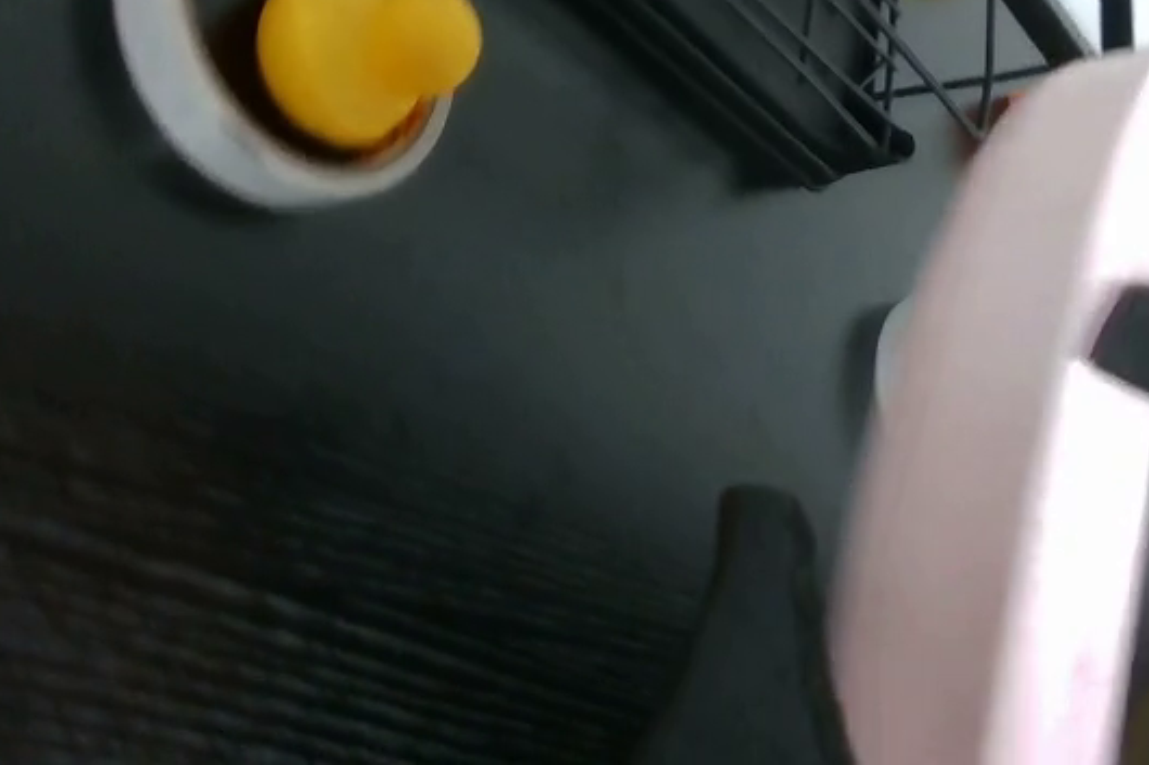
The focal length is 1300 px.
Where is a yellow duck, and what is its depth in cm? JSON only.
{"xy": [354, 48], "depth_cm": 33.2}
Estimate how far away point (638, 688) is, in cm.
8.0
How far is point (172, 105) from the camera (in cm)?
31.1
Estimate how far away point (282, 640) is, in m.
0.315
